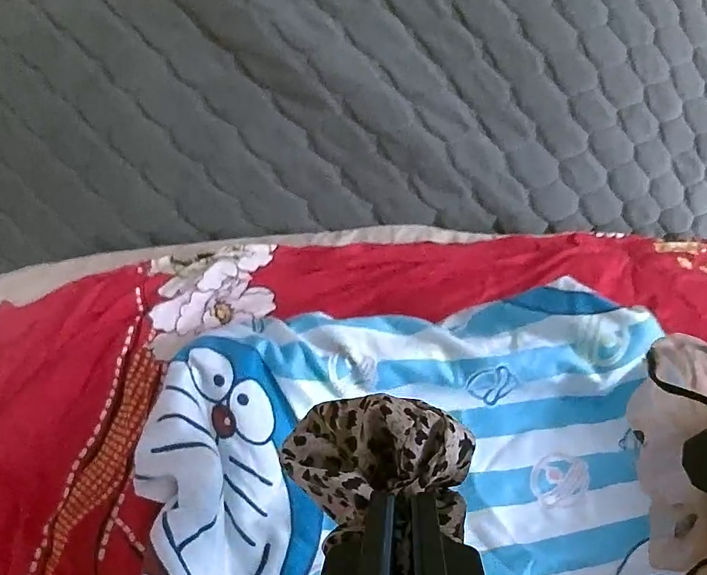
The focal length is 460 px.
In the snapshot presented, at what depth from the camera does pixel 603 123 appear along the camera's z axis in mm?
431

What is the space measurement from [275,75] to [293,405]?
11.73 inches

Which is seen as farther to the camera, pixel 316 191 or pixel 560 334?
pixel 316 191

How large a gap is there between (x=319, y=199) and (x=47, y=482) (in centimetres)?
34.4

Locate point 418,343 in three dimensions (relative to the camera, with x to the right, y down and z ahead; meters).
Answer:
(0.038, 0.032, 0.263)

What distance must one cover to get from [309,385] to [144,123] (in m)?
0.31

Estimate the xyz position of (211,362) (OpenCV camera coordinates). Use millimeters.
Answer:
(-81, 40, 247)

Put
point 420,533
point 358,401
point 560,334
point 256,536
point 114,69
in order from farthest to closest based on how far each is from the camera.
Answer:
point 114,69, point 560,334, point 256,536, point 358,401, point 420,533

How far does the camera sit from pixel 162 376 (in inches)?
11.08

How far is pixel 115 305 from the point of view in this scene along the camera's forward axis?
1.081ft

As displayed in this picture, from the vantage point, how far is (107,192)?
0.41 meters

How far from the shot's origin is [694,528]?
87mm

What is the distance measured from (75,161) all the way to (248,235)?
0.673ft

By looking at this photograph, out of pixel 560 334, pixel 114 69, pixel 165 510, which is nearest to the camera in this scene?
pixel 165 510

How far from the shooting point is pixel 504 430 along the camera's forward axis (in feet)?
0.83

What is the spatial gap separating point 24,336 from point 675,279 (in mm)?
580

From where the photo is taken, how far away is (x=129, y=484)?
0.744ft

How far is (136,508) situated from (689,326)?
429mm

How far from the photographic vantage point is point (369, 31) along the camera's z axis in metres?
0.38

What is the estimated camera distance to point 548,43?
386mm

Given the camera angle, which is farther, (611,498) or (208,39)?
(208,39)

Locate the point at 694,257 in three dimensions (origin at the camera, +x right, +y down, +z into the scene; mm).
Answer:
(351, -51, 385)
